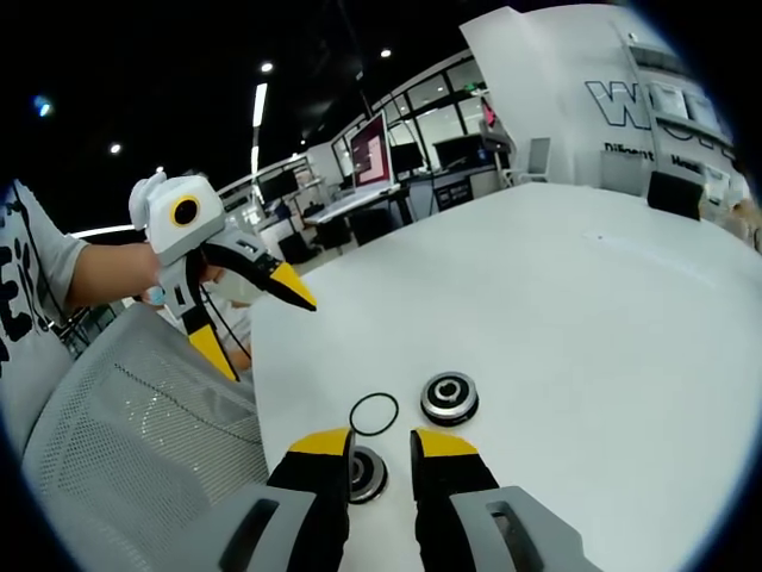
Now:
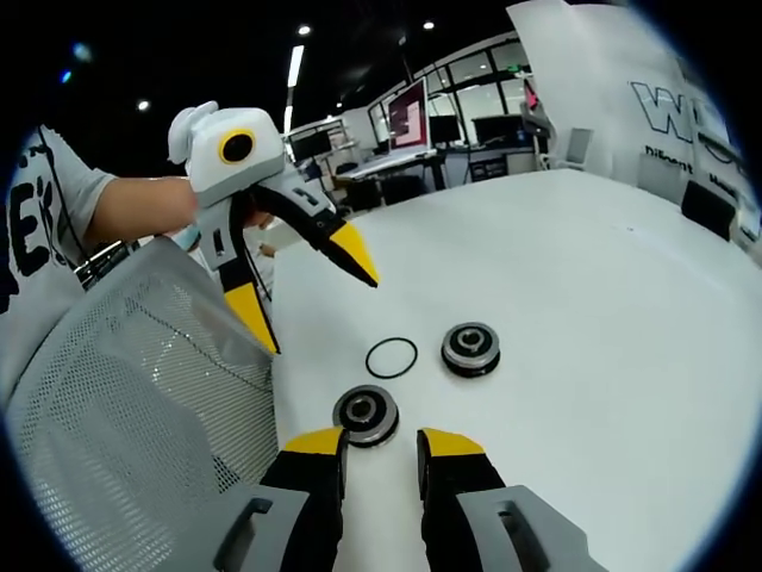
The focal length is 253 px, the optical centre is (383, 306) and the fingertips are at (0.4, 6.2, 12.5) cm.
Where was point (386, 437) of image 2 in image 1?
[378, 492]
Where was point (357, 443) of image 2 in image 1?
[352, 501]
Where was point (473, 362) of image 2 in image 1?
[453, 413]
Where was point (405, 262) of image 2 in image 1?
[377, 309]
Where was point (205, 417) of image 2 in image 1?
[203, 475]
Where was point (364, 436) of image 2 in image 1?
[357, 495]
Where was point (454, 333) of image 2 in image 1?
[431, 385]
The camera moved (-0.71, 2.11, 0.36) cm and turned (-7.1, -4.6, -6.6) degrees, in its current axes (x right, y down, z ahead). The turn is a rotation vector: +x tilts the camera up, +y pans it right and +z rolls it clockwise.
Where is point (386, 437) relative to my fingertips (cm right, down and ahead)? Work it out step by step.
Match in image 1: (378, 492)
Lens distortion: too large to triangulate
Estimated depth ≈ 13.8 cm
Right of the camera ≈ 0.2 cm
Down from the camera ≈ 7.9 cm
Offset = (right, down, depth) - fingertips = (0.2, 7.9, 13.8) - (0.4, 6.2, 12.5) = (-0.2, 1.7, 1.3) cm
Between the fingers? maybe
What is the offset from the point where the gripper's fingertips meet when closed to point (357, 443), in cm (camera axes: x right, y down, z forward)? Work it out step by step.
Match in image 1: (352, 501)
Lens distortion: too large to triangulate
Estimated depth ≈ 13.7 cm
Right of the camera ≈ -1.5 cm
Down from the camera ≈ 8.3 cm
Offset = (right, down, depth) - fingertips = (-1.5, 8.3, 13.7) - (0.4, 6.2, 12.5) = (-1.9, 2.1, 1.2) cm
Between the fingers? no
